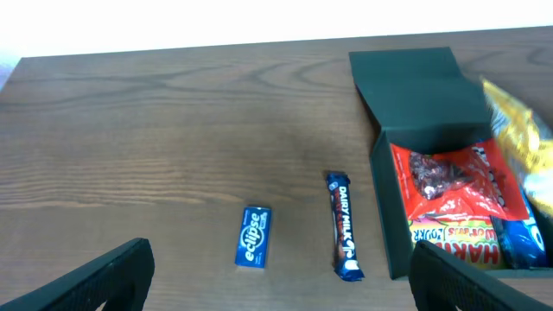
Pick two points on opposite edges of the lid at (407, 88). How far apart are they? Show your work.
Physical size ≈ 19.9 cm
Edges: (358, 91), (476, 85)
Apparent size = √((476 - 358)² + (91 - 85)²) = 118 px
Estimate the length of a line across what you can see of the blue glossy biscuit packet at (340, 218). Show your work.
Physical size ≈ 14.4 cm
Edges: (334, 173), (350, 280)
Apparent size = √((350 - 334)² + (280 - 173)²) = 108 px
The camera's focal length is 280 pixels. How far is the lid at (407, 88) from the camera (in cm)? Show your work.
Depth = focal length · physical size / apparent size = 280 · 19.9 / 118 = 47.2 cm
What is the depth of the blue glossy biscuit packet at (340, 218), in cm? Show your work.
Depth = focal length · physical size / apparent size = 280 · 14.4 / 108 = 37.3 cm
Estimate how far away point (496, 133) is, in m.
0.233
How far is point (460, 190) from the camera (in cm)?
35.5
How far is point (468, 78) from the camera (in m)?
0.512
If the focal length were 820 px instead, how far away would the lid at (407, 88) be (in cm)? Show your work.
Depth = focal length · physical size / apparent size = 820 · 19.9 / 118 = 138.3 cm
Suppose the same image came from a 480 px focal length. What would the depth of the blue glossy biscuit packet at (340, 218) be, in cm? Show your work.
Depth = focal length · physical size / apparent size = 480 · 14.4 / 108 = 64.0 cm
